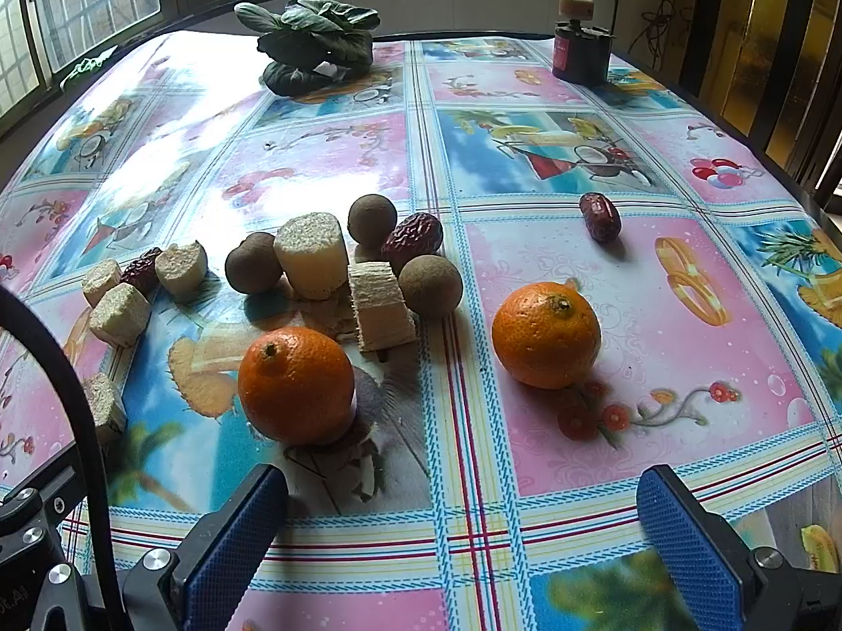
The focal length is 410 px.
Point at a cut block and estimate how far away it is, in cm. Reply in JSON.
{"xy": [381, 307], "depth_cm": 12.4}
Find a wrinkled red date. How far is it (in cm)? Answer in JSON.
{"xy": [414, 234], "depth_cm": 15.4}
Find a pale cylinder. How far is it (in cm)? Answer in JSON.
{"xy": [313, 254], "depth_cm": 13.7}
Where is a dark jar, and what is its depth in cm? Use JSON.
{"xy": [581, 48], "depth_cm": 29.9}
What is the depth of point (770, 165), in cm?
23.6
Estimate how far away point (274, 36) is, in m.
0.282
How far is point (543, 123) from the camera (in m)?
0.259
